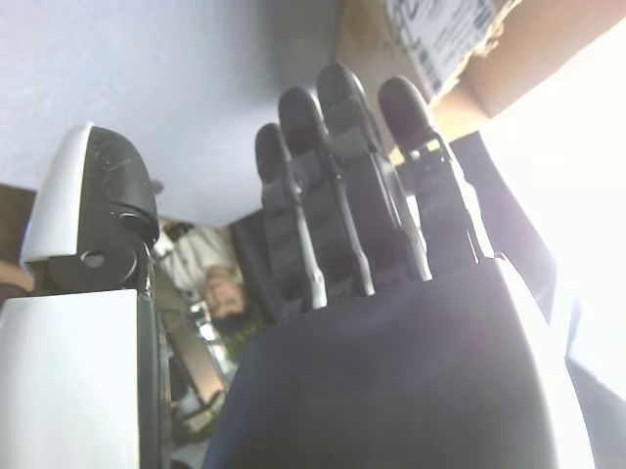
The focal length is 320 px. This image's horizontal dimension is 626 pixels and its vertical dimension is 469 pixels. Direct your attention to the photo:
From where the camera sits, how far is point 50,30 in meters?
0.19

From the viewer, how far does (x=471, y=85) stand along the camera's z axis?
433 millimetres

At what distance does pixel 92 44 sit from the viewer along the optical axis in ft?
0.69
